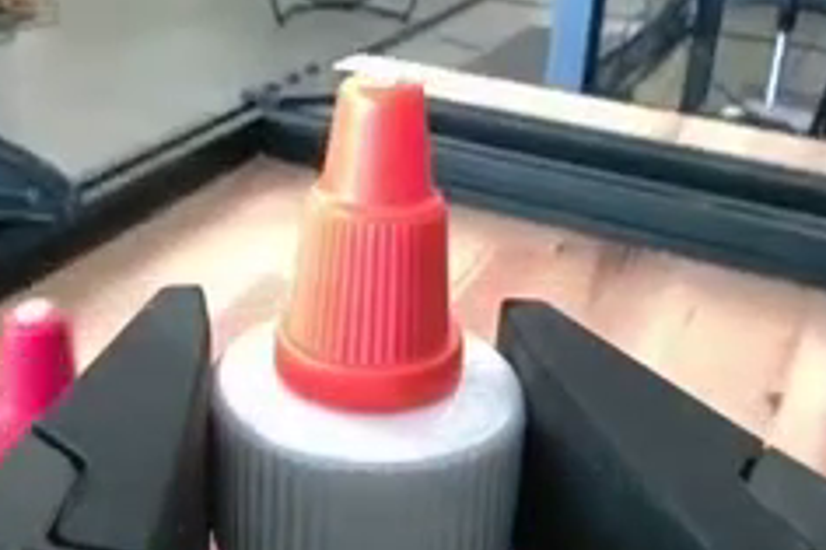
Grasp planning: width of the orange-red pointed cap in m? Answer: 0.012 meters
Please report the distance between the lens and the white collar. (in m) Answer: 0.085 meters
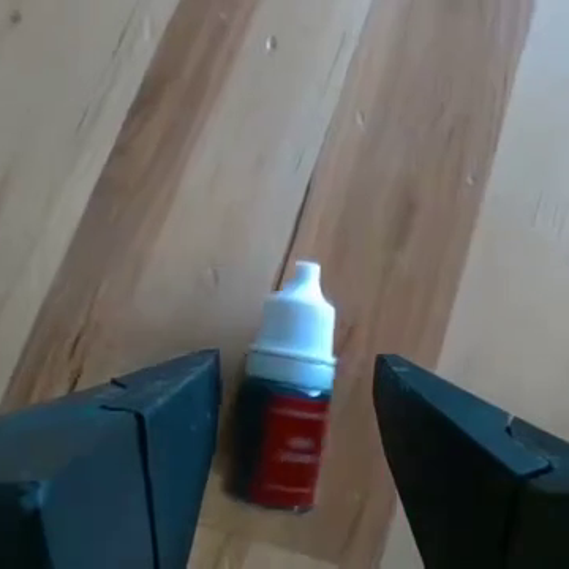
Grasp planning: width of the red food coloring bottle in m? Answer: 0.017 meters
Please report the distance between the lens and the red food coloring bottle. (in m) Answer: 0.097 meters
